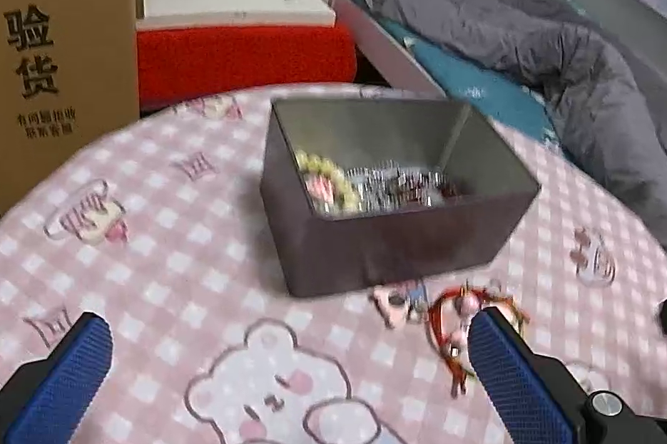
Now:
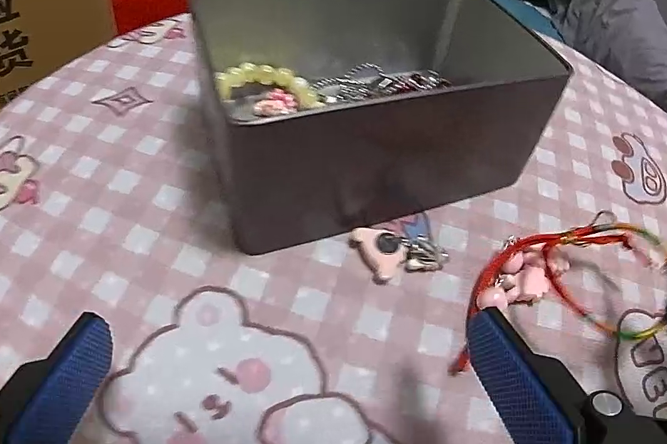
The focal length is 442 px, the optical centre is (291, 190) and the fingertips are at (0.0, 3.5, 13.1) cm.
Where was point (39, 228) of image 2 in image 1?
[130, 262]
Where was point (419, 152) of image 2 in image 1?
[424, 239]
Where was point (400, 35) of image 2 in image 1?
[416, 140]
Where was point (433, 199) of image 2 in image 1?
[429, 270]
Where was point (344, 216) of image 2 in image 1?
[367, 279]
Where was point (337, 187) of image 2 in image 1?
[363, 258]
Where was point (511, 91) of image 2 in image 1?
[494, 203]
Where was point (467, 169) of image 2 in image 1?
[456, 252]
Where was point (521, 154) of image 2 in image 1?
[497, 243]
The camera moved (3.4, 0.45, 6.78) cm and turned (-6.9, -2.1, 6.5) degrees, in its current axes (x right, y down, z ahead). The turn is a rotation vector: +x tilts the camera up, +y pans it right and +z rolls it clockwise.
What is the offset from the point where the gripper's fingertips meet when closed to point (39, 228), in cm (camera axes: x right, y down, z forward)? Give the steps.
Match in image 1: (130, 262)
Lens distortion: too large to triangulate
Estimated depth ≈ 17.3 cm
Right of the camera ≈ -11.2 cm
Down from the camera ≈ 1.7 cm
From the fingertips = (right, down, depth) − fingertips = (-11.2, 1.7, 17.3) − (0.0, 3.5, 13.1) = (-11.2, -1.8, 4.2) cm
Is that point where the fingertips would close? no
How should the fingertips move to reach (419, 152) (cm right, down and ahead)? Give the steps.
Match in image 1: (424, 239)
Lens distortion: too large to triangulate
Estimated depth ≈ 15.4 cm
Right of the camera ≈ 4.6 cm
Down from the camera ≈ -1.4 cm
From the fingertips = (right, down, depth) − fingertips = (4.6, -1.4, 15.4) − (0.0, 3.5, 13.1) = (4.6, -4.9, 2.3) cm
Is that point where the fingertips would close? no
